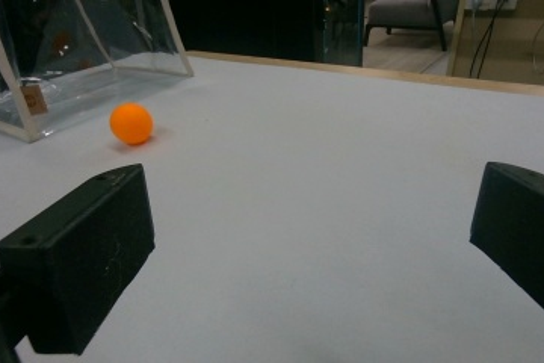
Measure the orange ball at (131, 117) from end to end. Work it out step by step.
True span ≈ 4.0 cm
Edges: (131, 103), (131, 144)
Span in pixels = 144 - 103 = 41 px
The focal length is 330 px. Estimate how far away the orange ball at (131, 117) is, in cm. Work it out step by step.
Depth = focal length · true span / span in pixels = 330 · 4.0 / 41 = 32.2 cm
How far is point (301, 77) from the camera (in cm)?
47.0
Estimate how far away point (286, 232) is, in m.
0.210
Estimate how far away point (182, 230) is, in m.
0.220
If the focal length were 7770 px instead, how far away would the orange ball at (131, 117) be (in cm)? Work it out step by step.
Depth = focal length · true span / span in pixels = 7770 · 4.0 / 41 = 758.0 cm
